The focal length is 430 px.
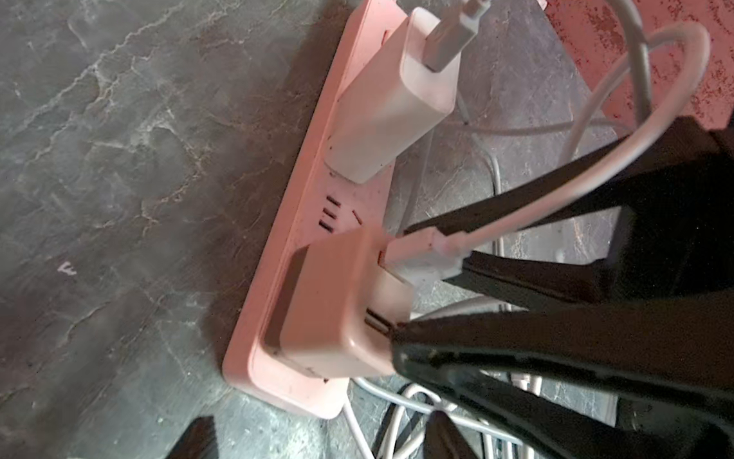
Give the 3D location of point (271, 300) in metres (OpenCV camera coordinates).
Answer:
(-0.036, 0.024, 0.160)

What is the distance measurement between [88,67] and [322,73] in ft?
0.419

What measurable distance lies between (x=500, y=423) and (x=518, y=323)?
0.032 meters

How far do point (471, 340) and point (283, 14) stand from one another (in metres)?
0.209

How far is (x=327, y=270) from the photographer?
14.1cm

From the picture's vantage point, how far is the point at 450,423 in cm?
9.5

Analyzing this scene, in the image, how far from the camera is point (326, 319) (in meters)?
0.130

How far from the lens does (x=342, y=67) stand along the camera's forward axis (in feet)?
0.745

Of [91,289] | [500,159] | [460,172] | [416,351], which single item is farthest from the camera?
[500,159]

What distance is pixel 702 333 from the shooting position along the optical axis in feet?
0.284

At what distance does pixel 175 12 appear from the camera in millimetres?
193

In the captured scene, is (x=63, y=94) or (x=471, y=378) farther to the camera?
(x=63, y=94)

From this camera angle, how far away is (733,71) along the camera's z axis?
21.59 inches

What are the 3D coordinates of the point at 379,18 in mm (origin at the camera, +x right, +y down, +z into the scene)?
(7, -120, 255)

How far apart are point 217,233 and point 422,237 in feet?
0.313

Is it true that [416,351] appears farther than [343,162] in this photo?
No

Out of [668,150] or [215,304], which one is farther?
[215,304]

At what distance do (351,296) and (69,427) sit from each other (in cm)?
9.8

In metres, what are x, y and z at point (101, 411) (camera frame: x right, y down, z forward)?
(-0.088, 0.056, 0.139)

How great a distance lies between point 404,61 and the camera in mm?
155

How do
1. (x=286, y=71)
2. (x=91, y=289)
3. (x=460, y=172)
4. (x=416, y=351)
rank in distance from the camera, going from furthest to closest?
(x=460, y=172), (x=286, y=71), (x=91, y=289), (x=416, y=351)

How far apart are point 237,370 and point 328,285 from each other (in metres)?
0.049

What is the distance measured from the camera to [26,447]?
0.408 feet
